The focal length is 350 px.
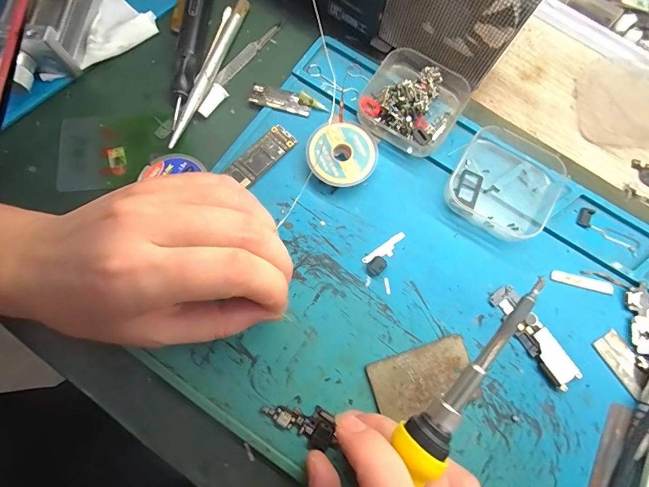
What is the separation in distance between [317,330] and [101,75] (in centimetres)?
23.5

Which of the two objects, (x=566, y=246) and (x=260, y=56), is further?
(x=260, y=56)

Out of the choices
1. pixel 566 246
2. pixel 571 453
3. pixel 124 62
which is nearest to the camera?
pixel 571 453

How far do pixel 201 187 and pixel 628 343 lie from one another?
0.860 feet

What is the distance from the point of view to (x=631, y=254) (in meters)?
0.231

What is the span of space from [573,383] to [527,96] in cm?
19.9

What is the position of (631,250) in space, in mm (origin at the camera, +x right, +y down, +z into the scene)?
(202, 5, 232)

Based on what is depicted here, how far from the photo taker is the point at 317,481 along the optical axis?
177 mm

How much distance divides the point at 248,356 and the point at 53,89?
0.745 feet

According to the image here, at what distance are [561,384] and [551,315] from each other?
0.130 feet

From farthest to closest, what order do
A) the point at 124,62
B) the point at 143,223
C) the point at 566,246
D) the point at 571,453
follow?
the point at 124,62 → the point at 566,246 → the point at 571,453 → the point at 143,223

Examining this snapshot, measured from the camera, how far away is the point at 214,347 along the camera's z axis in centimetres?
20.9

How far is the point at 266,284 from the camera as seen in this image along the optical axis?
14.9cm

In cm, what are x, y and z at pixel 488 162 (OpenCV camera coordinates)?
(11.1, -5.4, 23.9)

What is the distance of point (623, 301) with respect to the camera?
8.71 inches

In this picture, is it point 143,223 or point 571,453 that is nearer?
point 143,223

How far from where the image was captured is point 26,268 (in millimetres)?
159

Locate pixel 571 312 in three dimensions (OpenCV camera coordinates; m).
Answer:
(0.154, 0.043, 0.220)

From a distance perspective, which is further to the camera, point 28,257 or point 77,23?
point 77,23

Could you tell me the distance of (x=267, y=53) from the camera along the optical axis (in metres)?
0.262

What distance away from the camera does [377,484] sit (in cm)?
12.9

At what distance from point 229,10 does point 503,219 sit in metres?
0.245

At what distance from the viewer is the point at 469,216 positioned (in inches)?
9.04
